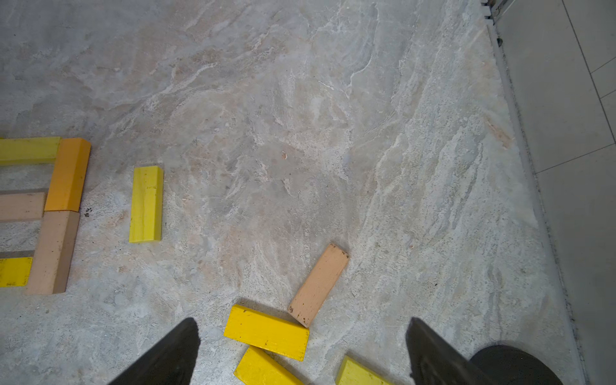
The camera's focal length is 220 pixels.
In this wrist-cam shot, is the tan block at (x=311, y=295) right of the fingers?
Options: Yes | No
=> Yes
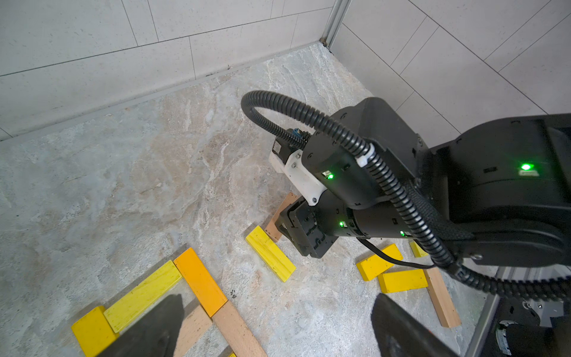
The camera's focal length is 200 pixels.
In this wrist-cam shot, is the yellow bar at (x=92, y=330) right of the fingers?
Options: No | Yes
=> No
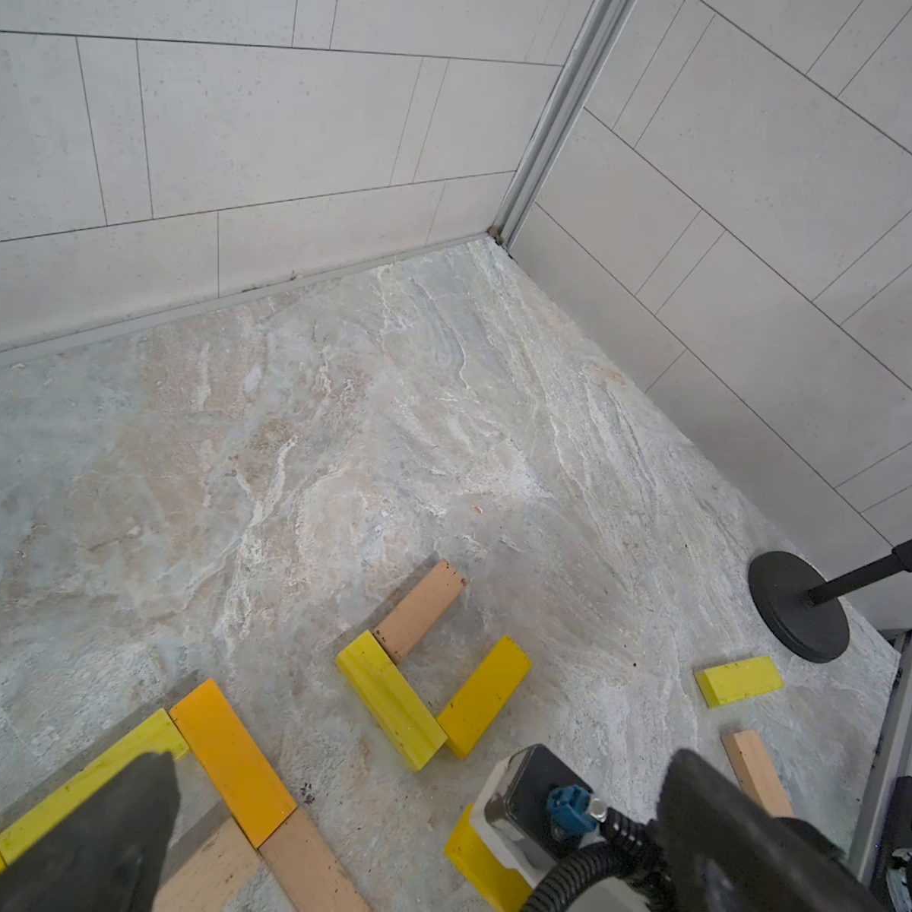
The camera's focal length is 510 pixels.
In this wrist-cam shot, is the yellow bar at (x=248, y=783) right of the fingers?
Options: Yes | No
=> No
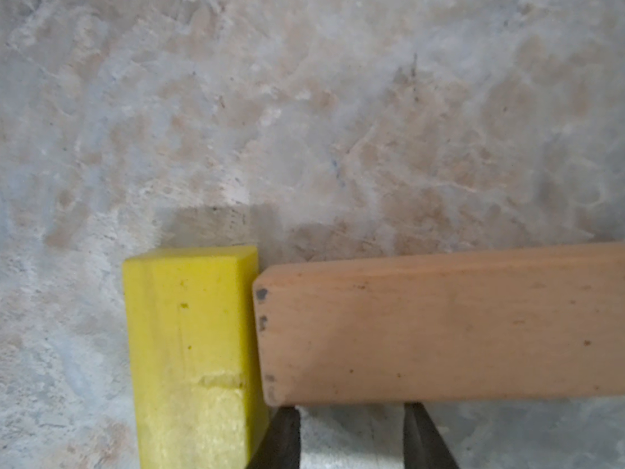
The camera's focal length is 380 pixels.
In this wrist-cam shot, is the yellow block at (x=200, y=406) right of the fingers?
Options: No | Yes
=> No
